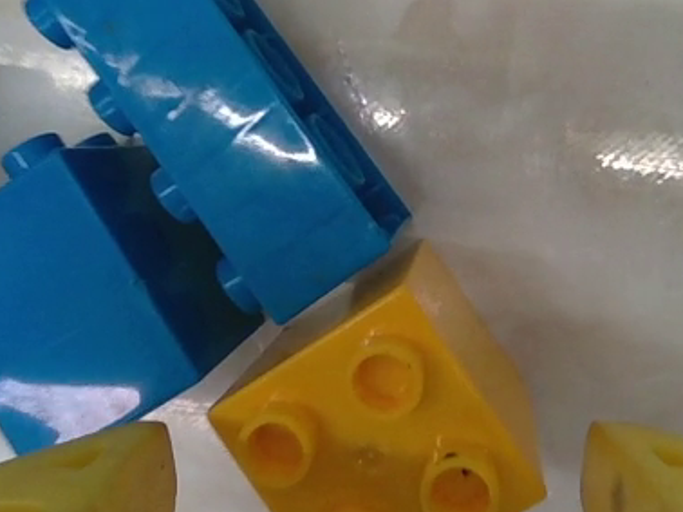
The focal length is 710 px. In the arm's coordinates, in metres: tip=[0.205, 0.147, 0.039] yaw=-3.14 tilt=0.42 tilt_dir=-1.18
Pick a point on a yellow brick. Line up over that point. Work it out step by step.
Yellow brick: pixel (376, 456)
Going straight down, the gripper lands at: (379, 457)
Offset right in the image ≈ 0.001 m
Offset up in the image ≈ 0.004 m
Image right, in the arm's axes = (cos(yaw), sin(yaw)) = (cos(-3.14), sin(-3.14)) = (-1.000, -0.002)
Image up, in the arm's axes = (-sin(yaw), cos(yaw)) = (0.002, -1.000)
Move = offset right × image right + offset up × image up = 0.001 × (-1.000, -0.002) + 0.004 × (0.002, -1.000) = (-0.001, -0.004) m
New position = tip + move = (0.205, 0.147) + (-0.001, -0.004) = (0.204, 0.143) m
Distance to move = √((-0.001)² + (-0.004)²) = 0.004 m
Lined up before moving (within 0.02 m)? 0.004 < 0.02, so yes
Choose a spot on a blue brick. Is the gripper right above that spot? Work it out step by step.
Blue brick: pixel (215, 134)
Going straight down, the gripper lands at: (379, 457)
Offset right in the image ≈ -0.022 m
Offset up in the image ≈ 0.042 m
Image right, in the arm's axes = (cos(yaw), sin(yaw)) = (cos(-3.14), sin(-3.14)) = (-1.000, -0.002)
Image up, in the arm's axes = (-sin(yaw), cos(yaw)) = (0.002, -1.000)
Move = offset right × image right + offset up × image up = -0.022 × (-1.000, -0.002) + 0.042 × (0.002, -1.000) = (0.022, -0.042) m
New position = tip + move = (0.205, 0.147) + (0.022, -0.042) = (0.227, 0.105) m
Distance to move = √(0.022² + (-0.042)²) = 0.047 m
Lined up (within 0.02 m)? 0.047 ≥ 0.02, so no
